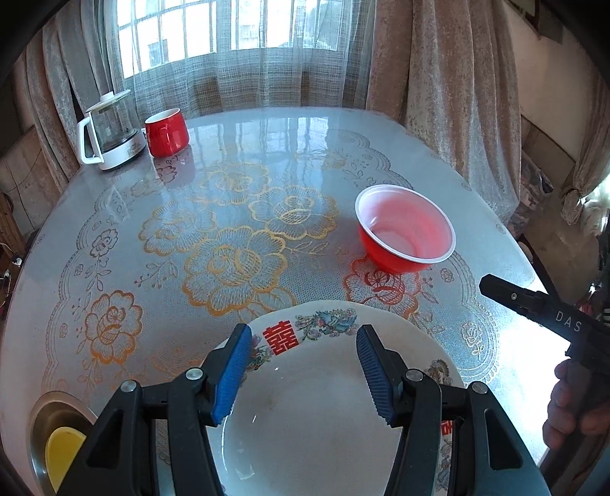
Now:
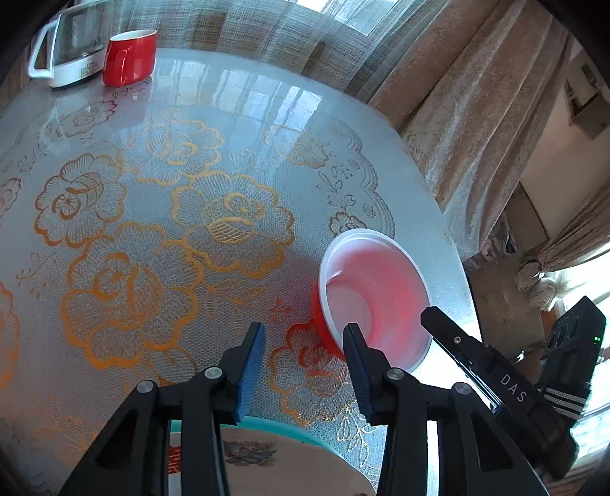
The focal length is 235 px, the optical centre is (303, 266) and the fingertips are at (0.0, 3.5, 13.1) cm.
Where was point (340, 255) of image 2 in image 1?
[368, 207]
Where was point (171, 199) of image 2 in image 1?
[248, 210]
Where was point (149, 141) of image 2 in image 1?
[216, 182]
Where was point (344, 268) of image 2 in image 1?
[376, 216]
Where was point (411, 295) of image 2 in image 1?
[432, 220]
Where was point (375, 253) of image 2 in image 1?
[394, 199]
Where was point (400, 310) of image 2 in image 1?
[428, 231]
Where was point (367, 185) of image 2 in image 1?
[382, 167]
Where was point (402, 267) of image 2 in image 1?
[418, 203]
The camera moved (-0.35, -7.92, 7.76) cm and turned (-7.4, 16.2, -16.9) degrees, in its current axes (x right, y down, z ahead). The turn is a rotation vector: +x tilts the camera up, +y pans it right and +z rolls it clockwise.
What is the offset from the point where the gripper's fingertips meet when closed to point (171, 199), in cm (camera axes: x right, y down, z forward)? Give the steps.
Same point in image 1: (248, 210)
Lens distortion: too large to triangulate
Depth ≈ 17.4 cm
Right of the camera ≈ -11.4 cm
Down from the camera ≈ -5.8 cm
From the fingertips = (right, down, depth) - fingertips = (-11.4, -5.8, 17.4) - (0.0, 3.5, 13.1) = (-11.4, -9.3, 4.3) cm
Would the fingertips close on that exact spot? no
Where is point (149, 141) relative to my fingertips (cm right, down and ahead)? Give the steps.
Same point in image 1: (216, 182)
Lens distortion: too large to triangulate
Depth ≈ 18.4 cm
Right of the camera ≈ -16.4 cm
Down from the camera ≈ -13.3 cm
From the fingertips = (right, down, depth) - fingertips = (-16.4, -13.3, 18.4) - (0.0, 3.5, 13.1) = (-16.4, -16.8, 5.3) cm
Would the fingertips close on that exact spot? no
